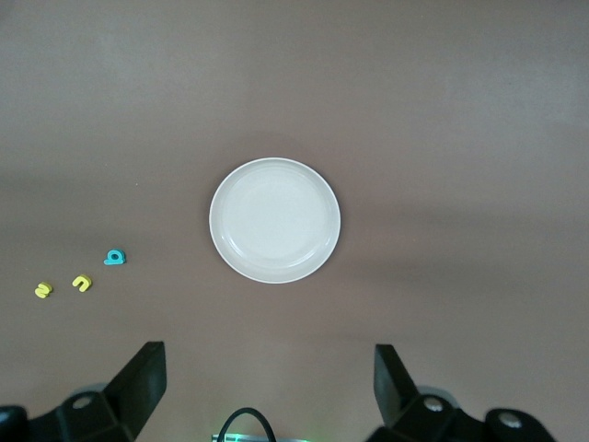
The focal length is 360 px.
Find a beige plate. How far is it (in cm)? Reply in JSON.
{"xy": [274, 219], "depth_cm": 56.0}
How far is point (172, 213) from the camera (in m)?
0.563
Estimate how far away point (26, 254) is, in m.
0.583
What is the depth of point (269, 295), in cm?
60.0
